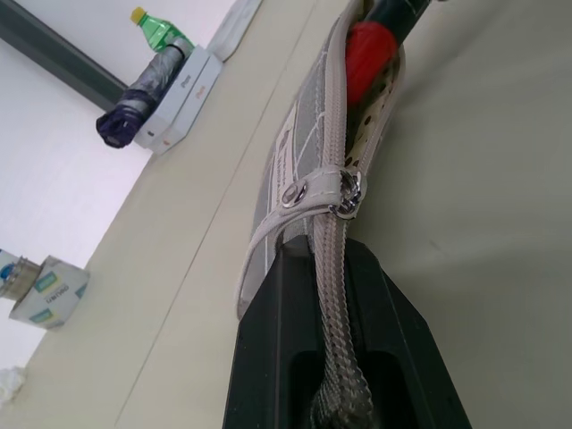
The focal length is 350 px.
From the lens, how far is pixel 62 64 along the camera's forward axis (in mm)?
789

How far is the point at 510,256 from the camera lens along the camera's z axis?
10.2 cm

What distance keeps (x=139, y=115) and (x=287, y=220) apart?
0.510 meters

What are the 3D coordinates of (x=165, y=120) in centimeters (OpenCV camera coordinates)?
(-17.4, -13.8, 50.8)

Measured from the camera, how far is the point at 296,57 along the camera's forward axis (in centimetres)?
34.4

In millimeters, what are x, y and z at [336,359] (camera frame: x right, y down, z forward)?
(9, 25, 61)

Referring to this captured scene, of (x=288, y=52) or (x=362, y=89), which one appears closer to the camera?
(x=362, y=89)

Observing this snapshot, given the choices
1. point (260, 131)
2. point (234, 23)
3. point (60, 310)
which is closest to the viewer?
point (260, 131)

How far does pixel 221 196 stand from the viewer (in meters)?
0.304

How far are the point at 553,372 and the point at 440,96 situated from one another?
119 mm

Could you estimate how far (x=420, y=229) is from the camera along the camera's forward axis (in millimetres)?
129

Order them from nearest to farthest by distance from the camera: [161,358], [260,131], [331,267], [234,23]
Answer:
[331,267]
[161,358]
[260,131]
[234,23]

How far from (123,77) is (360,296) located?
1001 mm

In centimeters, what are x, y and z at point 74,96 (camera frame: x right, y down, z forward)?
(-51.9, -29.2, 85.7)

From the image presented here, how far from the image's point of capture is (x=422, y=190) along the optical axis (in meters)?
0.138

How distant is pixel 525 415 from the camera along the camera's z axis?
0.267 ft

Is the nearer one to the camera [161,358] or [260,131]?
[161,358]

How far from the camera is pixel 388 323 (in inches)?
2.47

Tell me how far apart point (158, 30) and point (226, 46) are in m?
0.134

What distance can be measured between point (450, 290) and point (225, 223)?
0.190 m

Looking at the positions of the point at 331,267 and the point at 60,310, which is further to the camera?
the point at 60,310

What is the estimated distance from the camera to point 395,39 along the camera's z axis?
0.125 metres
